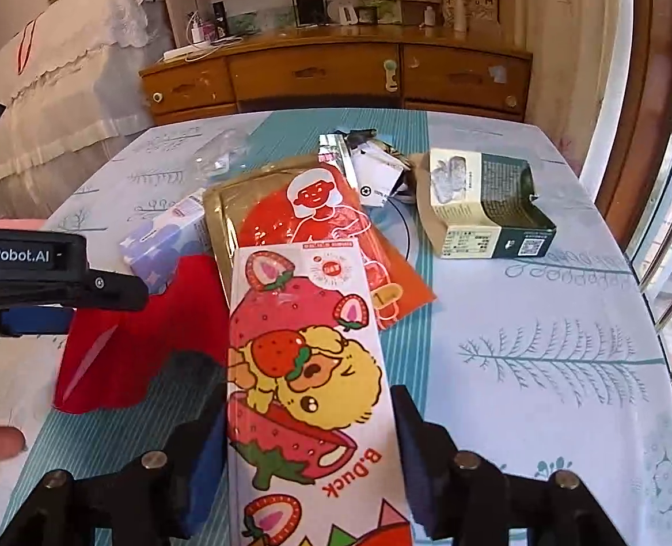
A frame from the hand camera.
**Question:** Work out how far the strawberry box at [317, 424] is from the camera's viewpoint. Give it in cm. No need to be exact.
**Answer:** About 9 centimeters.

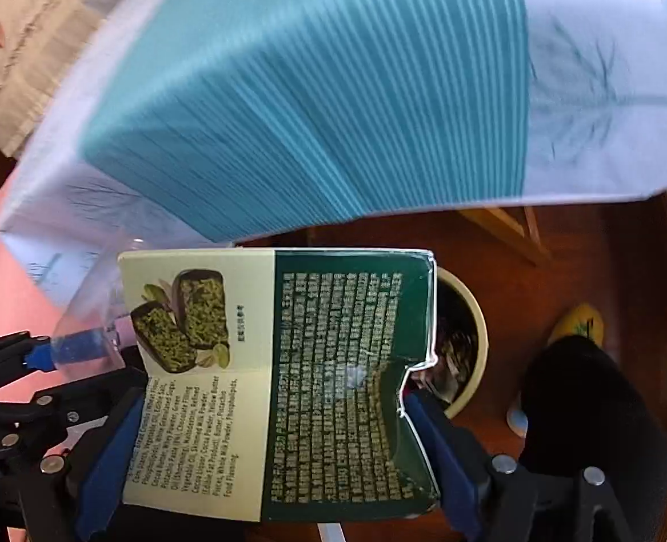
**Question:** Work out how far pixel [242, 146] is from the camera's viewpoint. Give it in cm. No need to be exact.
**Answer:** About 15 centimeters.

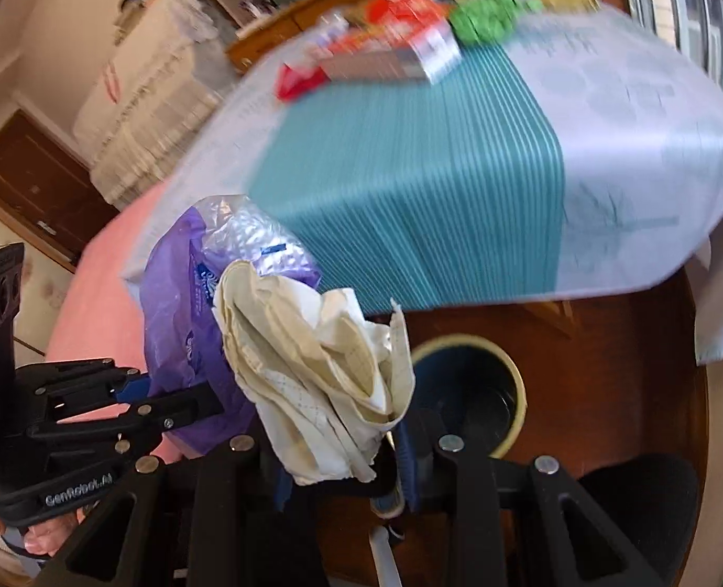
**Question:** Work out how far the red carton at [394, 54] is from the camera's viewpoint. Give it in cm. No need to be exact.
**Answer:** About 20 centimeters.

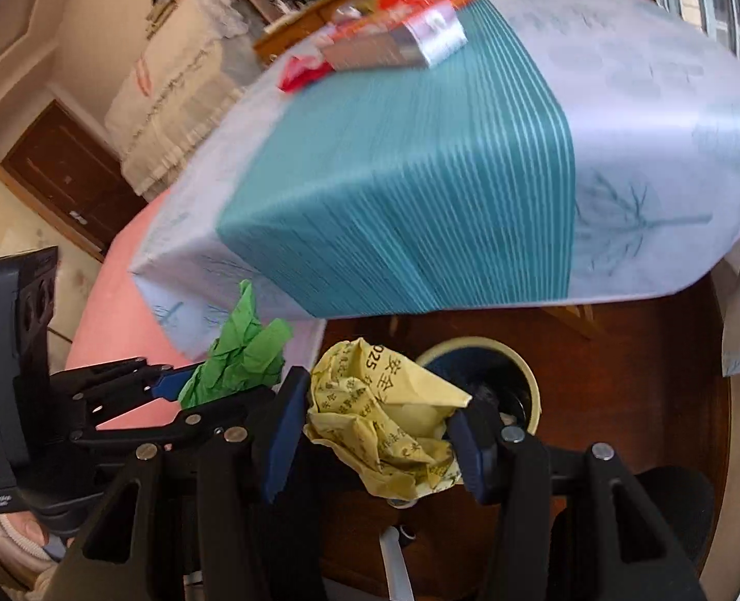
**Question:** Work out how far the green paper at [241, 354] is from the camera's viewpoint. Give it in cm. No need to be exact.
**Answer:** About 14 centimeters.

